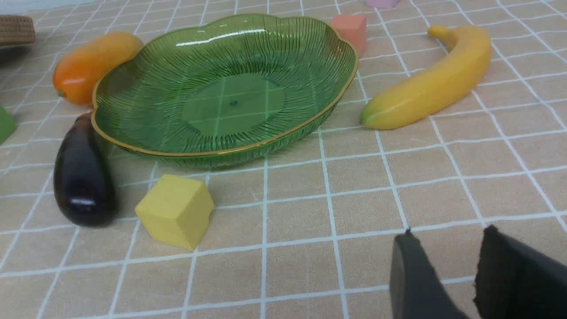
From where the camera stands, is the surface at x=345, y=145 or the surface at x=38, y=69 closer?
The surface at x=345, y=145.
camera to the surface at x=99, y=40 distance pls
About 43.5 cm.
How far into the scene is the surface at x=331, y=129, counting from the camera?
About 35.5 cm.
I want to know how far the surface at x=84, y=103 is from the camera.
About 41.9 cm.
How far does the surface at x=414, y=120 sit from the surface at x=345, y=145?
About 6.1 cm.
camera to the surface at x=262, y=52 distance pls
About 45.7 cm.
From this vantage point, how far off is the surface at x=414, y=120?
About 33.5 cm.
